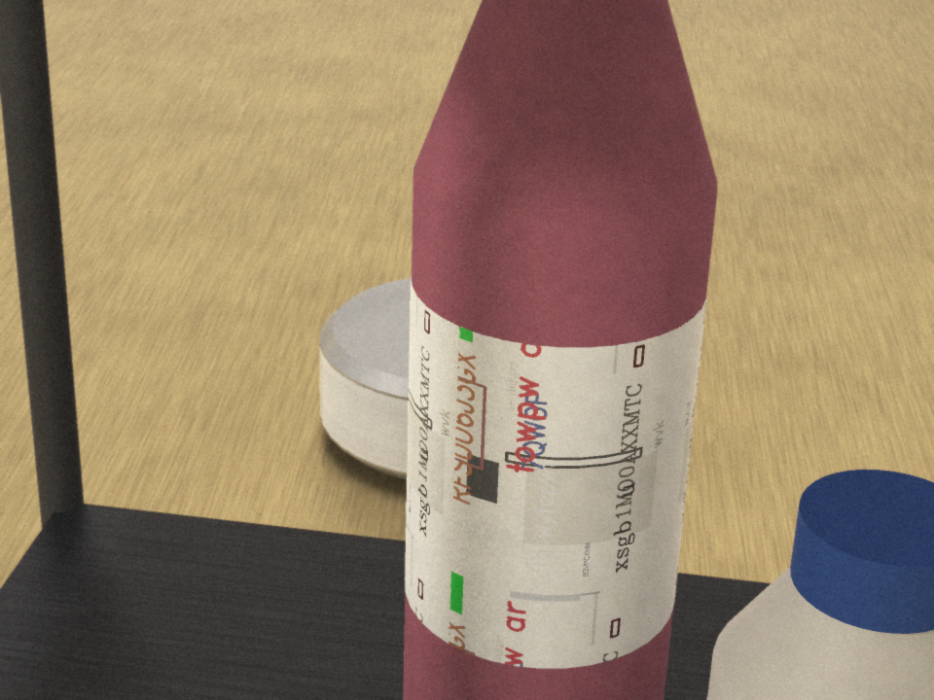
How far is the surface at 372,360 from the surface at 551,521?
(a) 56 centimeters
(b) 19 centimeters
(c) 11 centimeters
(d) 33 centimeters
b

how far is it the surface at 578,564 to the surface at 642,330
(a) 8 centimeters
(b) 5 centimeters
b

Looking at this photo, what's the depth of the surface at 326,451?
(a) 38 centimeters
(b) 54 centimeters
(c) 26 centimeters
b

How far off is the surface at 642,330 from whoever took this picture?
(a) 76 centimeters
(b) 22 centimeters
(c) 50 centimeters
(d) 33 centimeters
d

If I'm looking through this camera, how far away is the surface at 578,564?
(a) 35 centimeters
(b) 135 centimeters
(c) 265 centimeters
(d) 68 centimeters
a

